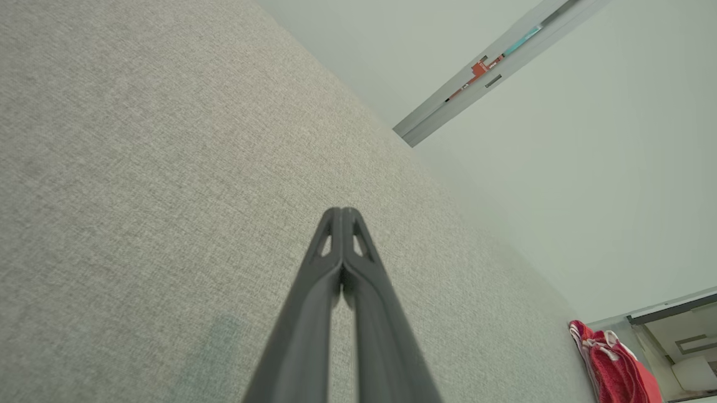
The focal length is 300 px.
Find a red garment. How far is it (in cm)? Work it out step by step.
Pixel: (624, 383)
Endpoints: (593, 386), (644, 368)
Size in pixels = sqrt((644 - 593)^2 + (386 - 368)^2) = 54 px
Actual size: about 6.9 cm
Depth = focal length * actual size / size in pixels = 300 * 6.9 / 54 = 38.3 cm
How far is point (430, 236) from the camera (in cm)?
31.7
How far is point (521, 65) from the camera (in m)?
0.608
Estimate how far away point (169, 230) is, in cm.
15.3
